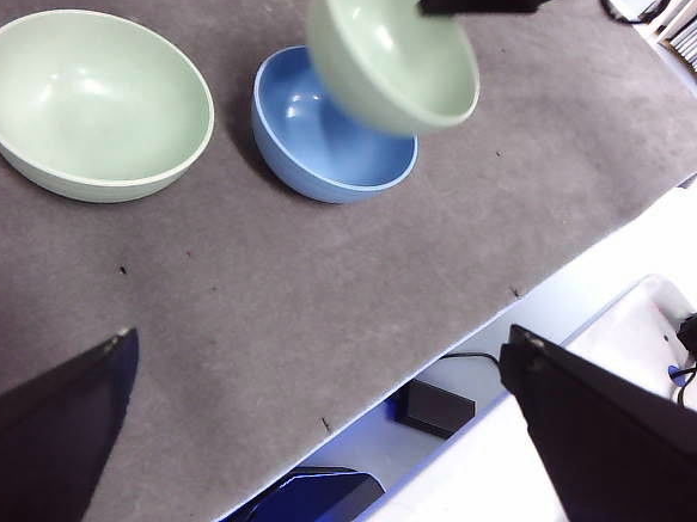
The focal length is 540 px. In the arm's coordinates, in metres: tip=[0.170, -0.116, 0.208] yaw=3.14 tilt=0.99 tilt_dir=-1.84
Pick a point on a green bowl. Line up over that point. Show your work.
Green bowl: at (92, 104)
Where the gripper would land: (177, 485)
Gap right in the picture ~ -0.095 m
Gap up in the picture ~ 0.241 m
Picture right, in the arm's axes = (cos(yaw), sin(yaw)) = (cos(3.14), sin(3.14)) = (-1.000, 0.002)
Picture up, in the arm's axes = (-sin(yaw), cos(yaw)) = (-0.002, -1.000)
Move = gap right * picture right + gap up * picture up = -0.095 * (-1.000, 0.002) + 0.241 * (-0.002, -1.000) = (0.095, -0.241) m
Goal = tip + move = (0.170, -0.116) + (0.095, -0.241) = (0.265, -0.357) m
Distance to move = sqrt(0.095**2 + (-0.241)**2) = 0.259 m
Lined up before the move (within 0.02 m)? 0.259 >= 0.02, so no
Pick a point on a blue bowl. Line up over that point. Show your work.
Blue bowl: at (336, 160)
Where the gripper would land: (177, 485)
Gap right in the picture ~ 0.097 m
Gap up in the picture ~ 0.259 m
Picture right, in the arm's axes = (cos(yaw), sin(yaw)) = (cos(3.14), sin(3.14)) = (-1.000, 0.002)
Picture up, in the arm's axes = (-sin(yaw), cos(yaw)) = (-0.002, -1.000)
Move = gap right * picture right + gap up * picture up = 0.097 * (-1.000, 0.002) + 0.259 * (-0.002, -1.000) = (-0.098, -0.259) m
Goal = tip + move = (0.170, -0.116) + (-0.098, -0.259) = (0.072, -0.375) m
Distance to move = sqrt((-0.098)**2 + (-0.259)**2) = 0.277 m
Lined up before the move (within 0.02 m)? 0.277 >= 0.02, so no
